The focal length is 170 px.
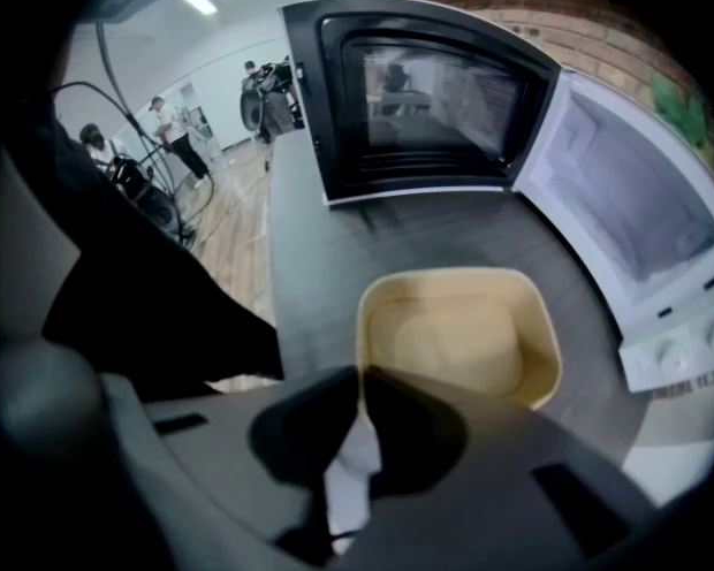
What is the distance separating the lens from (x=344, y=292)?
19.0cm

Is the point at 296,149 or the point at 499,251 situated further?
the point at 296,149

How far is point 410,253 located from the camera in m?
0.202

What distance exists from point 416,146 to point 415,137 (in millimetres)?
13

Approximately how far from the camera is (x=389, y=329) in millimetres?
148

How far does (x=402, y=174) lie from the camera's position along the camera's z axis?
21.5 centimetres

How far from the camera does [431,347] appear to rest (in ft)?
0.468

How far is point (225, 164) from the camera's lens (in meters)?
2.531

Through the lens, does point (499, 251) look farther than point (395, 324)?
Yes

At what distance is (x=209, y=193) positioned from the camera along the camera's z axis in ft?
6.739

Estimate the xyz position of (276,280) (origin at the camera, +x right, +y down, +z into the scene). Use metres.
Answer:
(-0.100, -0.006, 0.206)

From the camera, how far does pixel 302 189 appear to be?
0.282m

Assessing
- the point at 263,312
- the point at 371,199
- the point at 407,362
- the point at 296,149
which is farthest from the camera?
the point at 263,312

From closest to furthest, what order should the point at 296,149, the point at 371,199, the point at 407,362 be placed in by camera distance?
the point at 407,362, the point at 371,199, the point at 296,149

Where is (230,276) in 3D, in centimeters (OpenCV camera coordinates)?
(-107.8, -7.1, 130.3)

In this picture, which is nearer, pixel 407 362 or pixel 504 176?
pixel 407 362

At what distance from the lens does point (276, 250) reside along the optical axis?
0.226 metres

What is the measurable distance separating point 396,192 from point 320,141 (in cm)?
13.3

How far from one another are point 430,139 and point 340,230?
7.03 inches

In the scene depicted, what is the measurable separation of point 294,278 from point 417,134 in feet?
0.805

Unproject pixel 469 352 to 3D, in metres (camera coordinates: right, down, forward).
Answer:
(0.103, 0.063, 0.138)

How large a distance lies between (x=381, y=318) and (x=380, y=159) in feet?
0.670

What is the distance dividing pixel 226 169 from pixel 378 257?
3852mm
